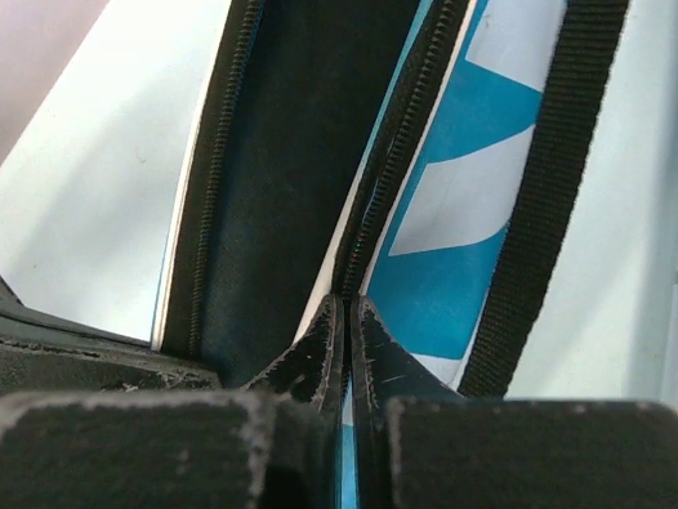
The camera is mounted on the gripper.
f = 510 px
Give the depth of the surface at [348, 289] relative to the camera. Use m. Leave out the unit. 0.149
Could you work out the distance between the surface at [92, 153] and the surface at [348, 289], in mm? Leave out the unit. 335
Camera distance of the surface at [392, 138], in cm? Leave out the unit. 14.4
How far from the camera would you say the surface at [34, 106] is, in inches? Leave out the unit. 19.2
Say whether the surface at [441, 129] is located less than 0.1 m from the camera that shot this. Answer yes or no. no
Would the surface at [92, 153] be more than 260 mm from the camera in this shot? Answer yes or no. yes
